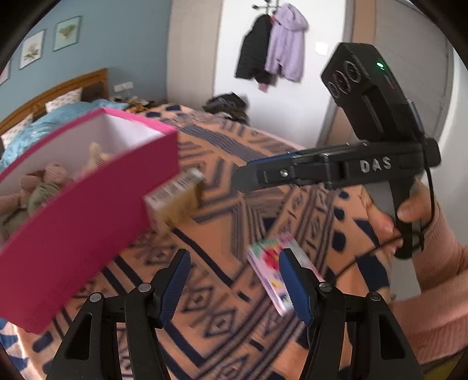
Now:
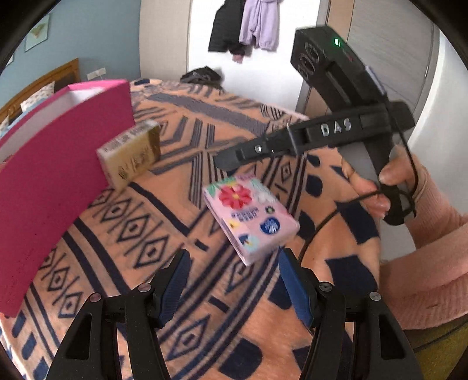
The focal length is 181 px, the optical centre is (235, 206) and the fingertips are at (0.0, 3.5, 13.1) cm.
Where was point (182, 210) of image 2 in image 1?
[225, 262]
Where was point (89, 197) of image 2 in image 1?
[130, 237]
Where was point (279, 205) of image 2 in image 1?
[309, 262]
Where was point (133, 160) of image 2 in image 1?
[179, 210]
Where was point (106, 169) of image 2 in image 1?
[153, 216]
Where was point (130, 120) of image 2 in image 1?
[175, 168]
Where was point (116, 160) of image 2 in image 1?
[165, 210]
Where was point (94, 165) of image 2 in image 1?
[138, 209]
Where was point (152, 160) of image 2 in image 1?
[194, 207]
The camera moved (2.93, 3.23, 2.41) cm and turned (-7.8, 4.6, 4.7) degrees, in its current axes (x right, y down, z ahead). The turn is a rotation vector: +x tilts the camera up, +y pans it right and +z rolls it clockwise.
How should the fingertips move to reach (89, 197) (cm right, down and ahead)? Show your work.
In image 1: (130, 237)
Lens distortion: too large to triangulate
Depth by eye ≈ 15.1 cm
Right of the camera ≈ -16.1 cm
Down from the camera ≈ -1.0 cm
Offset = (right, down, depth) − fingertips = (-16.1, -1.0, 15.1) − (0.0, 3.5, 13.1) = (-16.1, -4.5, 2.0) cm
Between the fingers? no
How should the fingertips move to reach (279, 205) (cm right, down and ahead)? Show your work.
In image 1: (309, 262)
Lens distortion: too large to triangulate
Depth by eye ≈ 14.9 cm
Right of the camera = (x − centre x) × depth ÷ focal length = (279 − 235) × 14.9 ÷ 181 = 3.6 cm
Down from the camera = (y − centre y) × depth ÷ focal length = (205 − 206) × 14.9 ÷ 181 = -0.1 cm
Offset = (right, down, depth) − fingertips = (3.6, -0.1, 14.9) − (0.0, 3.5, 13.1) = (3.6, -3.6, 1.8) cm
Between the fingers? no
